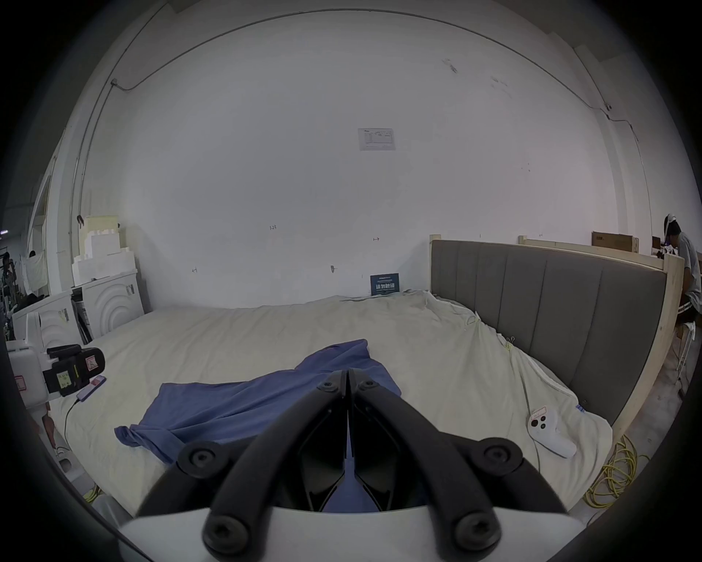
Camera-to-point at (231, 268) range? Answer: 1.20 m.
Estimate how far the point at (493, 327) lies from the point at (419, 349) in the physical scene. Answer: 0.27 m.
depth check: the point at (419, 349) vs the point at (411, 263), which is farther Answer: The point at (411, 263).
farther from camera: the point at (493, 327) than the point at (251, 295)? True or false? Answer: False.
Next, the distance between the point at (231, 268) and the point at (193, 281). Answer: 0.36 m.
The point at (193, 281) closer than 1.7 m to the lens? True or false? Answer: True.
